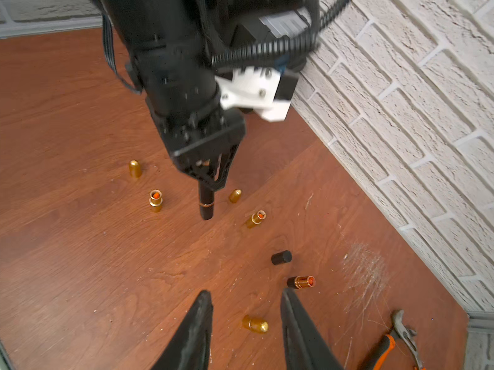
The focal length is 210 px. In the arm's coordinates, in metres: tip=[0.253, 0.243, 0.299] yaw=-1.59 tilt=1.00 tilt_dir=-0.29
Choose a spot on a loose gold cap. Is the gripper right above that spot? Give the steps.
Loose gold cap: at (255, 323)
Going straight down, the gripper lands at: (182, 301)
Gap right in the image ≈ 0.106 m
Gap up in the image ≈ -0.027 m
Image right, in the arm's axes = (cos(yaw), sin(yaw)) = (cos(-1.59), sin(-1.59)) = (-0.019, -1.000)
Image up, in the arm's axes = (-sin(yaw), cos(yaw)) = (1.000, -0.019)
Move = gap right × image right + gap up × image up = 0.106 × (-0.019, -1.000) + (-0.027) × (1.000, -0.019) = (-0.029, -0.105) m
New position = tip + move = (0.253, 0.243) + (-0.029, -0.105) = (0.224, 0.138) m
Length of the move = √((-0.029)² + (-0.105)²) = 0.109 m
Lined up (within 0.02 m)? 0.109 ≥ 0.02, so no
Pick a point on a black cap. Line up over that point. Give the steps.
Black cap: at (281, 258)
Going straight down, the gripper lands at: (182, 301)
Gap right in the image ≈ 0.163 m
Gap up in the image ≈ 0.068 m
Image right, in the arm's axes = (cos(yaw), sin(yaw)) = (cos(-1.59), sin(-1.59)) = (-0.019, -1.000)
Image up, in the arm's axes = (-sin(yaw), cos(yaw)) = (1.000, -0.019)
Move = gap right × image right + gap up × image up = 0.163 × (-0.019, -1.000) + 0.068 × (1.000, -0.019) = (0.065, -0.164) m
New position = tip + move = (0.253, 0.243) + (0.065, -0.164) = (0.318, 0.079) m
Length of the move = √(0.065² + (-0.164)²) = 0.176 m
Lined up already (within 0.02 m)? 0.176 ≥ 0.02, so no
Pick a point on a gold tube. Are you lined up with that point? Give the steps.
Gold tube: at (155, 199)
Going straight down, the gripper lands at: (182, 301)
Gap right in the image ≈ -0.068 m
Gap up in the image ≈ 0.137 m
Image right, in the arm's axes = (cos(yaw), sin(yaw)) = (cos(-1.59), sin(-1.59)) = (-0.019, -1.000)
Image up, in the arm's axes = (-sin(yaw), cos(yaw)) = (1.000, -0.019)
Move = gap right × image right + gap up × image up = -0.068 × (-0.019, -1.000) + 0.137 × (1.000, -0.019) = (0.138, 0.065) m
New position = tip + move = (0.253, 0.243) + (0.138, 0.065) = (0.391, 0.308) m
Length of the move = √(0.138² + 0.065²) = 0.153 m
Lined up (within 0.02 m)? 0.153 ≥ 0.02, so no
